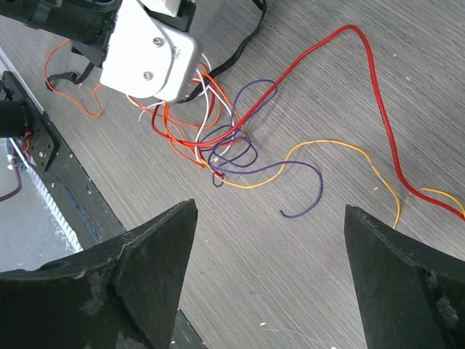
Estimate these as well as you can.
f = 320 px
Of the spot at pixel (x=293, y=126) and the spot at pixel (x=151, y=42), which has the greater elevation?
The spot at pixel (x=151, y=42) is higher.
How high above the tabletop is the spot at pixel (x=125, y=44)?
It's 0.154 metres up.
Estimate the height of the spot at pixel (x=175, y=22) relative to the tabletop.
It's 0.139 metres up.
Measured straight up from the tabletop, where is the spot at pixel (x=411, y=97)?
It's 0.000 metres up.
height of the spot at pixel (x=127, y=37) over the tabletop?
It's 0.154 metres up.
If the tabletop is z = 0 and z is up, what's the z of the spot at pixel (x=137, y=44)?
Its height is 0.151 metres.
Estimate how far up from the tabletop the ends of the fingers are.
The drop is 0.145 metres.
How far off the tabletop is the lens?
The camera is at 0.271 metres.
